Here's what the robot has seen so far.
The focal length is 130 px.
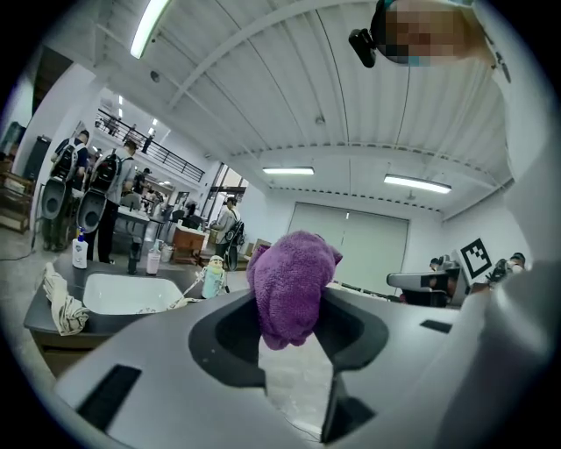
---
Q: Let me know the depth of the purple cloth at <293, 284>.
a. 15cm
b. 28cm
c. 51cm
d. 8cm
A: d
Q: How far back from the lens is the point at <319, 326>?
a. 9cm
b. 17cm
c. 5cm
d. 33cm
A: a
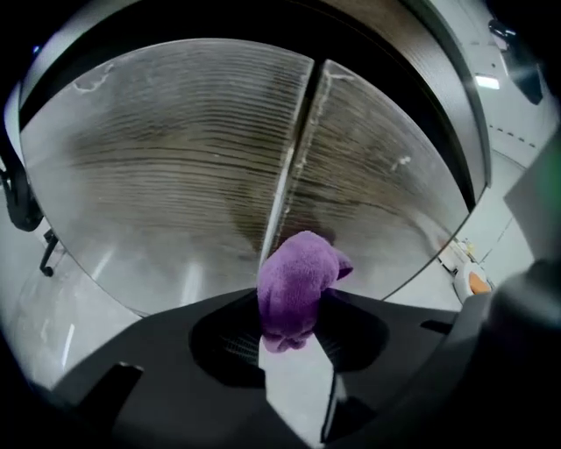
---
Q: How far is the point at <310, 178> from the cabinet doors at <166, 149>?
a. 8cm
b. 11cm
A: a
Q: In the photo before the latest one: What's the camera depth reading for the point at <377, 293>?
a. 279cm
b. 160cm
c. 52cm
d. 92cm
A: a
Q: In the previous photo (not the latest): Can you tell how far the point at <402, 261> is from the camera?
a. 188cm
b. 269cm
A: b
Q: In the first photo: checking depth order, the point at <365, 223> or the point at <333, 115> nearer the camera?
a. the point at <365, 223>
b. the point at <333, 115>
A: b
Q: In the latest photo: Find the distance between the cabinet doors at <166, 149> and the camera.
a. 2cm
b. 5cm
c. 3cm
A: b
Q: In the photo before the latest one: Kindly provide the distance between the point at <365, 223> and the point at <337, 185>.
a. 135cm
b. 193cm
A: a
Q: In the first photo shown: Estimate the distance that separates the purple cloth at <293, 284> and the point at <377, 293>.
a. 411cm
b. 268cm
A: a
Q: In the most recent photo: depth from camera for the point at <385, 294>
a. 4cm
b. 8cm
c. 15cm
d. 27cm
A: d
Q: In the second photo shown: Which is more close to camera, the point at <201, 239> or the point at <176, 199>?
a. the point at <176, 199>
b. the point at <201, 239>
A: a
